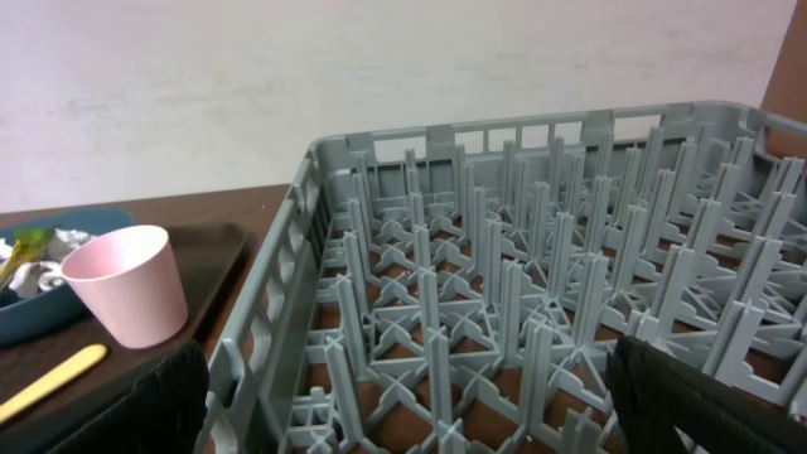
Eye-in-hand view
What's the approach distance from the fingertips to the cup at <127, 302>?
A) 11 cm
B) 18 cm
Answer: B) 18 cm
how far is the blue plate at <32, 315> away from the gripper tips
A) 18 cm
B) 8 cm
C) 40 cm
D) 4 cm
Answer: C) 40 cm
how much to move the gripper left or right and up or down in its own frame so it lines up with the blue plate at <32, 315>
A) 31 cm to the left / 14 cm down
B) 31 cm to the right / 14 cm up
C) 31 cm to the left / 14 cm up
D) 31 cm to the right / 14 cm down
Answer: A) 31 cm to the left / 14 cm down
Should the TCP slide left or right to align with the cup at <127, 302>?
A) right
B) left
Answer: B) left
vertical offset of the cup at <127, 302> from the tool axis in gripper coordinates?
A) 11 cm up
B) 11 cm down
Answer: B) 11 cm down
